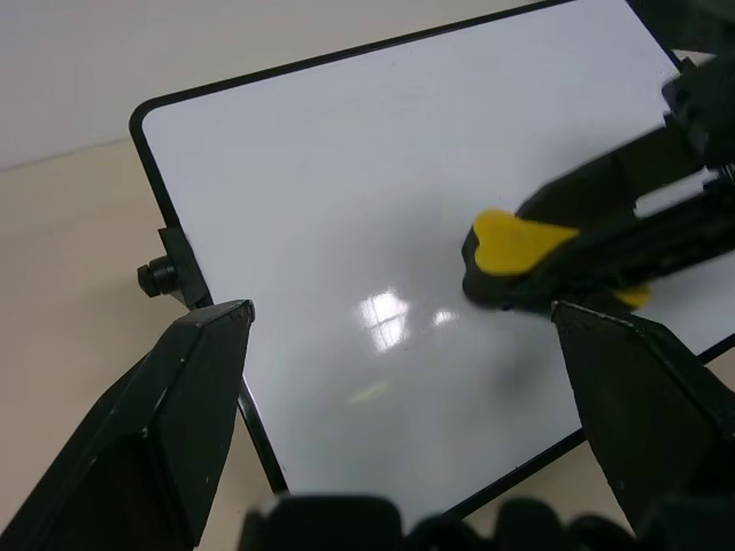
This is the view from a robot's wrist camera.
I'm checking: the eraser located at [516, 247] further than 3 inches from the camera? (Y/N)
Y.
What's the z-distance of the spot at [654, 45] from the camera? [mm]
230 millimeters.
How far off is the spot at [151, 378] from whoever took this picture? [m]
0.065 meters.
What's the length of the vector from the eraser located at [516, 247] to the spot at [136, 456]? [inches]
5.1 inches.
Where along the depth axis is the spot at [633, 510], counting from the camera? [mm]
75 millimeters.
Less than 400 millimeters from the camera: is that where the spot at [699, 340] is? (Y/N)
Y.
